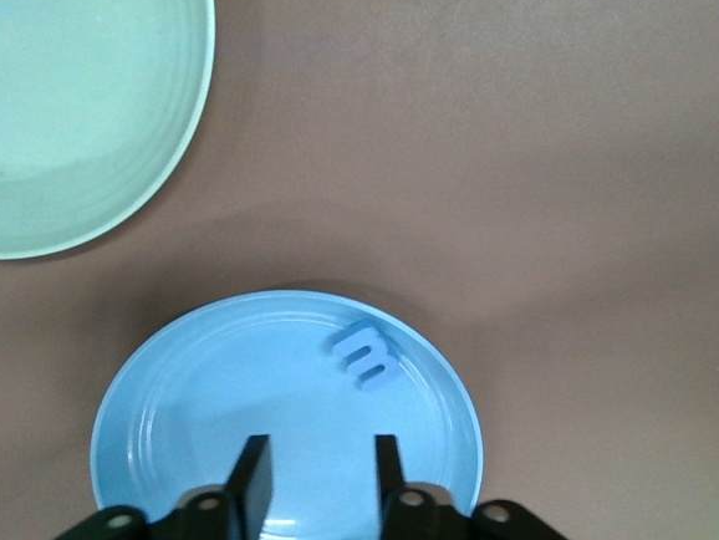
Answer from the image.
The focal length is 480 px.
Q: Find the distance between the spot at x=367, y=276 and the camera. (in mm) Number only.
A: 246
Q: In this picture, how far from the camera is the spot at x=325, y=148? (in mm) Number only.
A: 230
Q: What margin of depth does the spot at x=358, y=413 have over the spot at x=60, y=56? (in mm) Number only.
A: 44
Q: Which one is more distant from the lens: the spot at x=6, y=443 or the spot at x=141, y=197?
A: spot at x=6, y=443
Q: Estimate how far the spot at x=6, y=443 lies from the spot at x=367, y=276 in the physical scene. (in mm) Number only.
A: 215
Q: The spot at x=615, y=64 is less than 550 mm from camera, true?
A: Yes.
